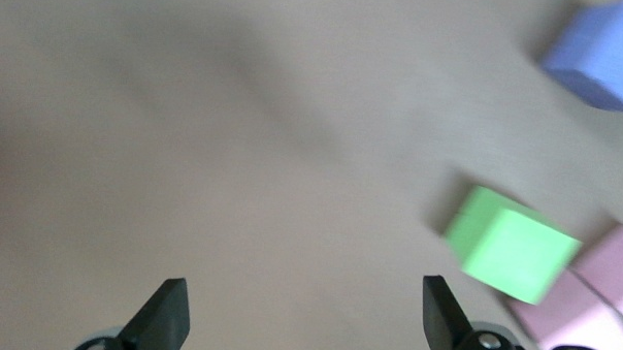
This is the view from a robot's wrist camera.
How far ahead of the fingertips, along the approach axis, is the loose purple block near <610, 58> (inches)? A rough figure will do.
The loose purple block near <610, 58> is 5 in ahead.
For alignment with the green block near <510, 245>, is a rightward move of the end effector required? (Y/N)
Y.
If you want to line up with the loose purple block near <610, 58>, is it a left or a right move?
Right!
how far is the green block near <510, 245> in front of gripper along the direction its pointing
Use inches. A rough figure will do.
The green block near <510, 245>: 5 in.
